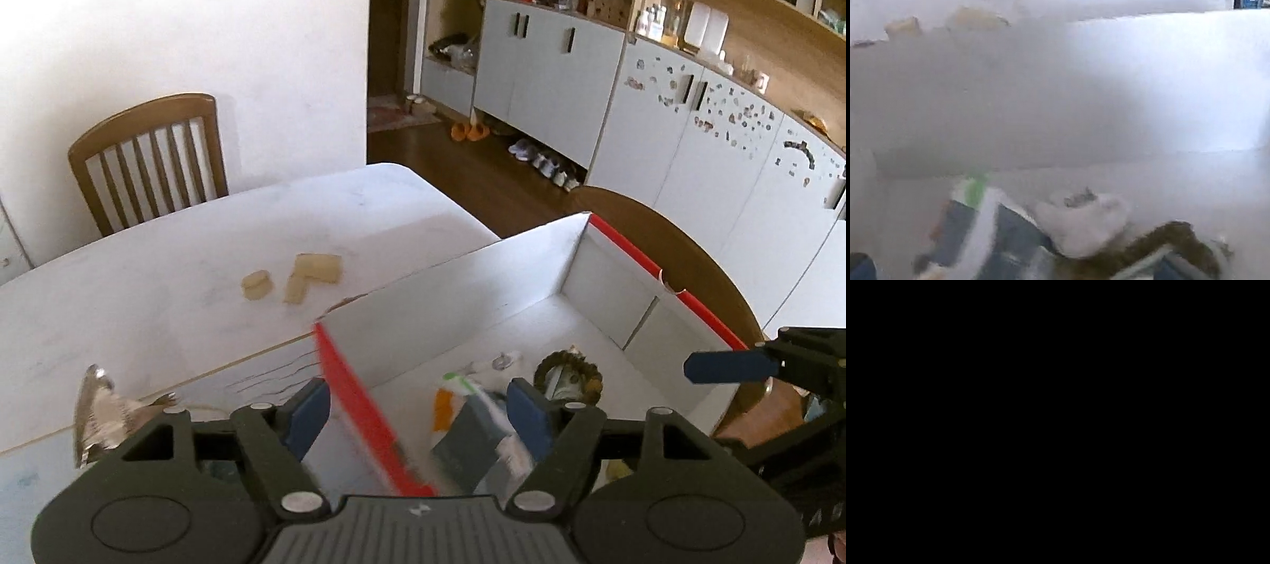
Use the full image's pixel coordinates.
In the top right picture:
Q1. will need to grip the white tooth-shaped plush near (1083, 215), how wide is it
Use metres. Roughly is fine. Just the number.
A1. 0.05

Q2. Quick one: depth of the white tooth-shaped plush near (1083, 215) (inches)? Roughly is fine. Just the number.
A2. 12

